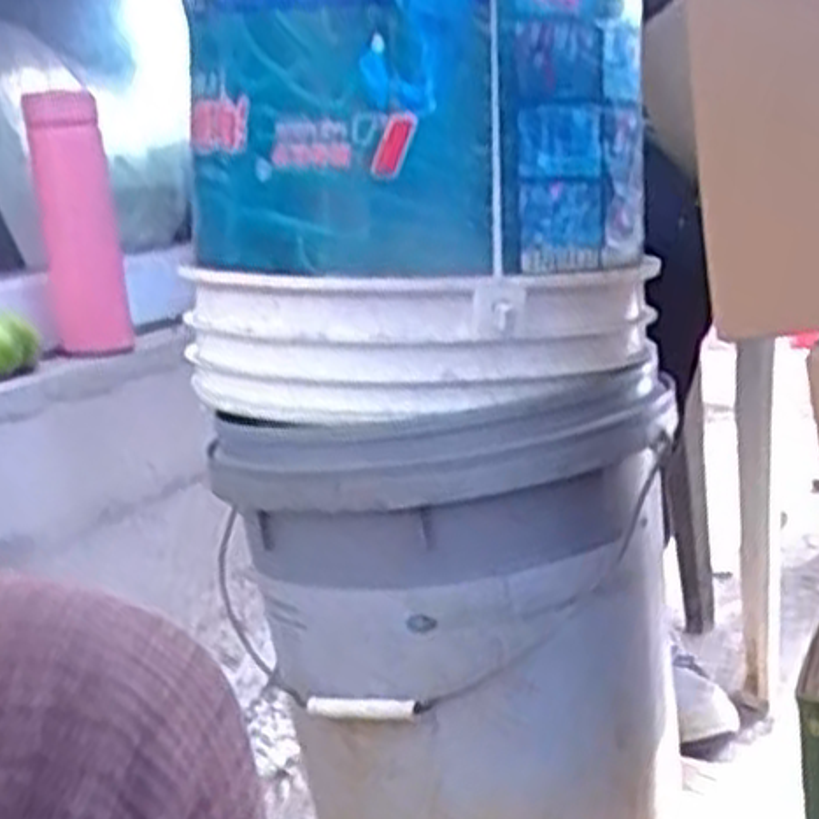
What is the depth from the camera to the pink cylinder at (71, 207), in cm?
121.6
